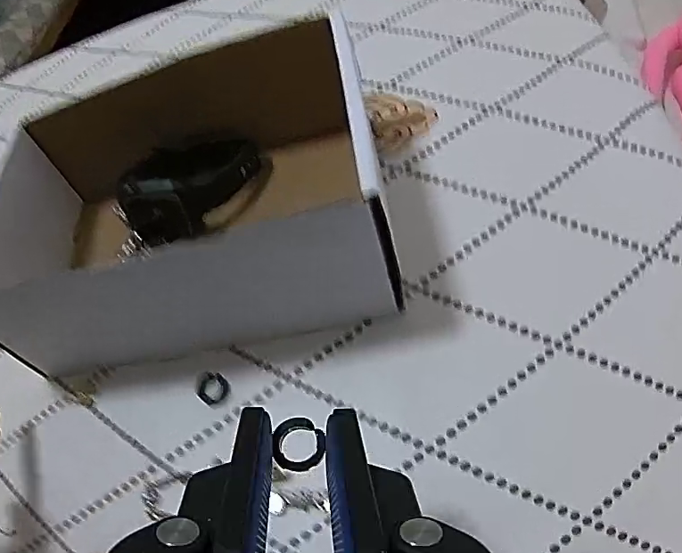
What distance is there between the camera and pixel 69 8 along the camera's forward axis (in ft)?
2.567

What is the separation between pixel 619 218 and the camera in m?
0.222

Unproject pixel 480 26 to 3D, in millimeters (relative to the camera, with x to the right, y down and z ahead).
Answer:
(92, -160, 319)

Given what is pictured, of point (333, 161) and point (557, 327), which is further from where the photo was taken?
point (333, 161)

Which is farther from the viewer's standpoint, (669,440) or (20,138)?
(20,138)

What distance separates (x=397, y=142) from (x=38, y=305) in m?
0.187

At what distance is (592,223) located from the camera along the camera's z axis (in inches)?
8.84

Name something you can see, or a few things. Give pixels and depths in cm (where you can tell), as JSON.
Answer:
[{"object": "black band", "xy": [195, 189]}, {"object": "open white cardboard box", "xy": [195, 296], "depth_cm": 19.7}, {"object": "round table", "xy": [614, 304], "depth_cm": 20.2}, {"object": "small black ring", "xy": [299, 447]}]

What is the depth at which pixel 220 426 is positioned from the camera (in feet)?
0.693

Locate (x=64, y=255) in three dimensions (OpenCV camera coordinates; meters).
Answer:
(-0.152, -0.012, 0.277)

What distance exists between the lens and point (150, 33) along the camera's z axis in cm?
41.7

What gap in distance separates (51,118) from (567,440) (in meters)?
0.283

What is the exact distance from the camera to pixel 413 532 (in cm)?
7.4

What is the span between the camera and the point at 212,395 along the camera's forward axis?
0.718ft

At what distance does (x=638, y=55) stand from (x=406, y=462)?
694mm

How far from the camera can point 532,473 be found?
176 millimetres

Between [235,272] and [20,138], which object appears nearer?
[235,272]

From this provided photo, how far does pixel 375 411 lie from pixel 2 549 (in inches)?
7.23
